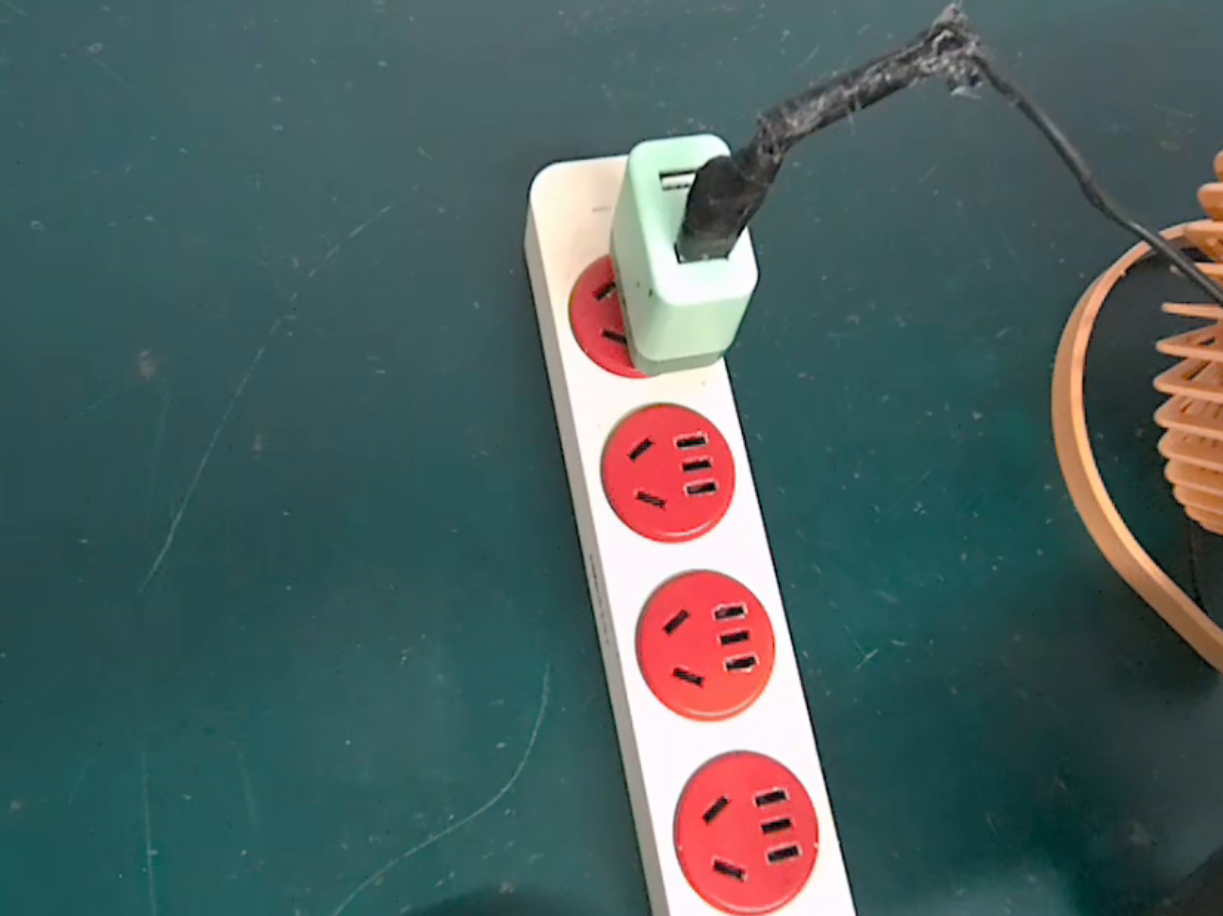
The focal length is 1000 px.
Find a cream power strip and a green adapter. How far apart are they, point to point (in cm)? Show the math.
Cream power strip: pixel (709, 648), depth ~ 25.2 cm
Green adapter: pixel (672, 277), depth ~ 23.1 cm
Offset across the image ~ 8.4 cm
Depth offset = 25.2 - 23.1 = 2.1 cm
Total distance = sqrt(offset across the image**2 + depth offset**2) = sqrt(8.4**2 + 2.1**2) = 8.7 cm
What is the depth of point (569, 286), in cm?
27.9
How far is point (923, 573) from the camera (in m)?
0.298
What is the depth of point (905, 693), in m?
0.288
